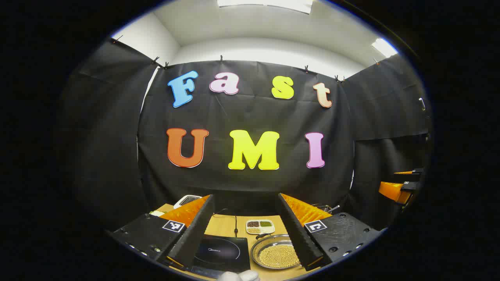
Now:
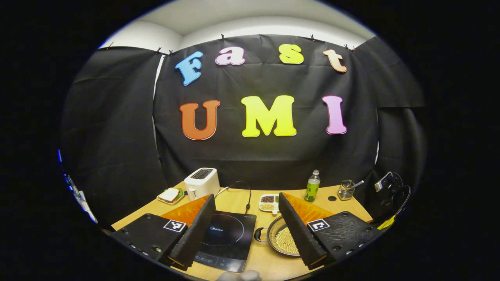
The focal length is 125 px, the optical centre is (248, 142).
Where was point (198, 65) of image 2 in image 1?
[191, 87]
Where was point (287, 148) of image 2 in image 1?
[270, 180]
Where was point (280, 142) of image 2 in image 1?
[263, 175]
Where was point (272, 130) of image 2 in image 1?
[257, 164]
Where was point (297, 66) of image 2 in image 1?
[286, 101]
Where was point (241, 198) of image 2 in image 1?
[229, 224]
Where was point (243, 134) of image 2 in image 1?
[229, 166]
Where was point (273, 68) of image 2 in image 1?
[264, 102]
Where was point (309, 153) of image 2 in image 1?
[289, 184]
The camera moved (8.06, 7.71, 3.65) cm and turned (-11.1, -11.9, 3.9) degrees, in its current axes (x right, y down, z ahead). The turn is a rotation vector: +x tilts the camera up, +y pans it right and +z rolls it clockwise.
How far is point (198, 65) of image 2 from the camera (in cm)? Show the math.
Match in image 1: (191, 87)
Lens distortion: too large to triangulate
Depth ≈ 73.5 cm
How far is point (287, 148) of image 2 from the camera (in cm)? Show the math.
Match in image 1: (270, 180)
Lens distortion: too large to triangulate
Depth ≈ 74.9 cm
